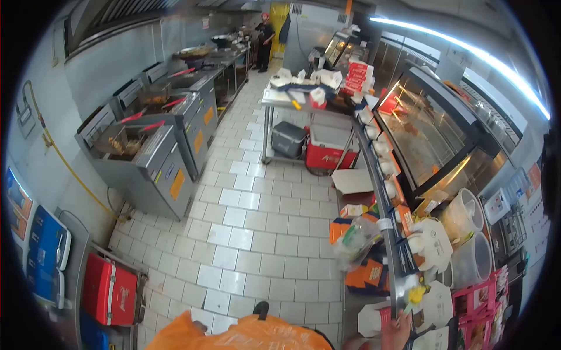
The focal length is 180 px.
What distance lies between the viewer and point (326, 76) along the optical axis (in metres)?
1.440

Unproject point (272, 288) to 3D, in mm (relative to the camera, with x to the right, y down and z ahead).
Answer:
(-76, 903, 1215)

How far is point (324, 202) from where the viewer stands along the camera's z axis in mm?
1788

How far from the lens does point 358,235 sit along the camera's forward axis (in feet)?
3.434

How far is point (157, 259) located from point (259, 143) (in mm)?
1705

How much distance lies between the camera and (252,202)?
1701 millimetres

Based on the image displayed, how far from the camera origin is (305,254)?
1.449 metres

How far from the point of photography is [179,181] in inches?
49.38

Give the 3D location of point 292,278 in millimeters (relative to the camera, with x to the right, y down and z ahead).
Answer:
(83, 852, 1302)

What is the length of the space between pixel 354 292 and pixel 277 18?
3.835 meters

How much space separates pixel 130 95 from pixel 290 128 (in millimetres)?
1510

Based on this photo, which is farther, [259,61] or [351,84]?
[259,61]

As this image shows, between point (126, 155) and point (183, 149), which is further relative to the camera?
point (183, 149)

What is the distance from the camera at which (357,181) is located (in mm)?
1777

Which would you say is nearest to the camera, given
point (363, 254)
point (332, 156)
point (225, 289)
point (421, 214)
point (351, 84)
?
point (421, 214)

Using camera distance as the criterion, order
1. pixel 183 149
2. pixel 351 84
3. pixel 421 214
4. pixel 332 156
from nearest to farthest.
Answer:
pixel 421 214 < pixel 183 149 < pixel 351 84 < pixel 332 156

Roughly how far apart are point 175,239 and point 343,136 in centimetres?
177.7

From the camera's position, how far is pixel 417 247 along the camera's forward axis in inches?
24.20

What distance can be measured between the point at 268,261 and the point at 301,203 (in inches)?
26.46

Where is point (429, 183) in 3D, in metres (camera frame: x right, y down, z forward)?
(0.781, 0.044, 0.713)

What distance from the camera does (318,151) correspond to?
177.2 centimetres

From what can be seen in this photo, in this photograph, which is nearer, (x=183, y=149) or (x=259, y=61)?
(x=183, y=149)

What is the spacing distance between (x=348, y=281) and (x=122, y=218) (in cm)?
211.6
